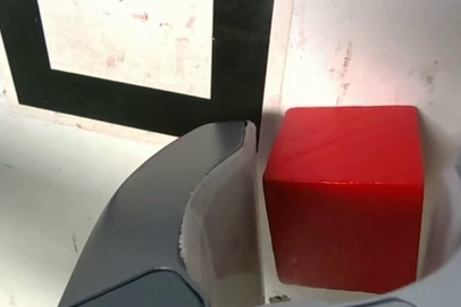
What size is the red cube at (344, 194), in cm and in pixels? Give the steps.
Real size ≈ 5.4 cm
Edge pixels: (344, 107), (344, 289)
Size in the image = 289 - 107 = 182 px
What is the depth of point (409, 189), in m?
0.11
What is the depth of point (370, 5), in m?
0.12
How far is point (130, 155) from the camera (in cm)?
17.5
